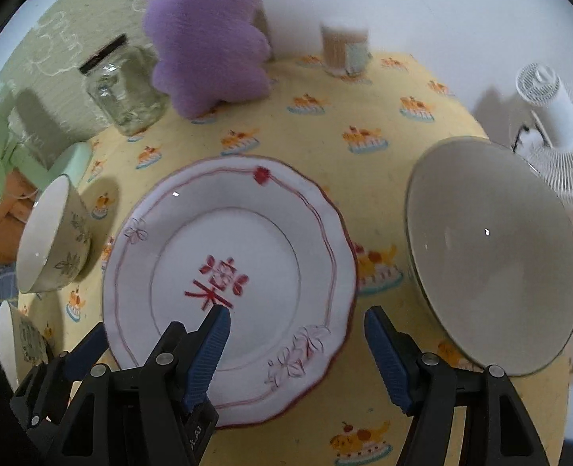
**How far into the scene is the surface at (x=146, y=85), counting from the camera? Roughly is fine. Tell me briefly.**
The surface at (x=146, y=85) sits about 23cm away.

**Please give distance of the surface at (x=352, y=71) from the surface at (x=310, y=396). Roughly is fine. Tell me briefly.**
~32cm

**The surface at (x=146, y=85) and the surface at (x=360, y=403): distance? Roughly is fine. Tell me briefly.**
Straight line: 38cm.

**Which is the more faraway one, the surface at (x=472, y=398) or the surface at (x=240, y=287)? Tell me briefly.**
The surface at (x=240, y=287) is the farther one.

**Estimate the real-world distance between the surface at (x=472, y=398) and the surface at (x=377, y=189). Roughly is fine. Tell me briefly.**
Somewhere around 15cm.

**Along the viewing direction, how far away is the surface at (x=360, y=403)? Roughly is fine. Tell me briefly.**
12cm.

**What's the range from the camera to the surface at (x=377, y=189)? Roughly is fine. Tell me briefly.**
Roughly 17cm.

